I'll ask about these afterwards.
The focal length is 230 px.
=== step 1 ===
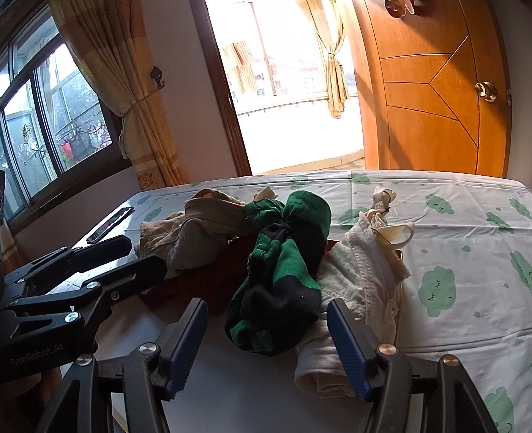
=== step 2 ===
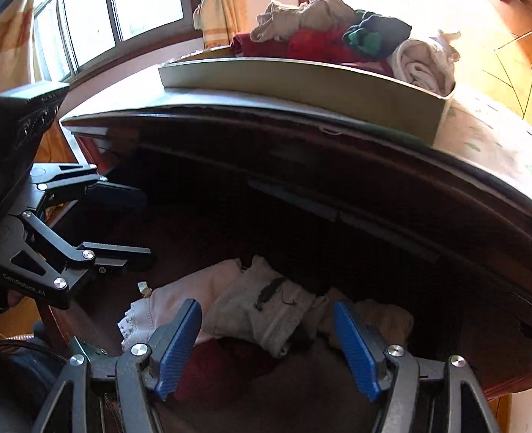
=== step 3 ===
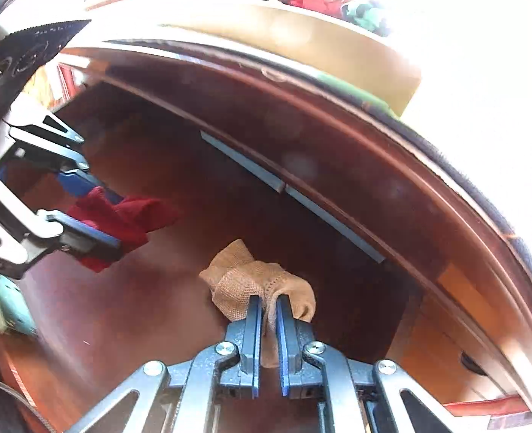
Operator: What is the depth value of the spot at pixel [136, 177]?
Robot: Around 22.0 centimetres.
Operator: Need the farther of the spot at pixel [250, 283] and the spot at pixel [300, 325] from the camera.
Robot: I'd go with the spot at pixel [250, 283].
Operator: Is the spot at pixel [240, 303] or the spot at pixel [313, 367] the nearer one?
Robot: Closer: the spot at pixel [313, 367]
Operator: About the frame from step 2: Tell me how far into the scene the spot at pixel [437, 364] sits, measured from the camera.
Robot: Estimated at 5.6 centimetres.
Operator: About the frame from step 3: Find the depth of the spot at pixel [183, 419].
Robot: 3.9 centimetres.
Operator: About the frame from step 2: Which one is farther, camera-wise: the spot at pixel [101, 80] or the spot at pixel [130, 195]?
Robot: The spot at pixel [101, 80] is the more distant one.
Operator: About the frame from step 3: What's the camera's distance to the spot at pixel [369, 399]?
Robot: The camera is 5.5 centimetres from the spot at pixel [369, 399].
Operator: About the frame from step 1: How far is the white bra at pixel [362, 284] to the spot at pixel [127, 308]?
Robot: ~29.4 centimetres
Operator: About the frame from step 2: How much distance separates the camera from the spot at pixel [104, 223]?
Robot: Looks like 25.5 centimetres.
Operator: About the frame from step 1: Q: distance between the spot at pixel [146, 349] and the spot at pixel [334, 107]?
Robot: Somewhere around 283.5 centimetres.
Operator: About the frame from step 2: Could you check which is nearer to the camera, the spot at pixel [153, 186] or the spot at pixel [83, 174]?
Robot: The spot at pixel [83, 174] is closest.
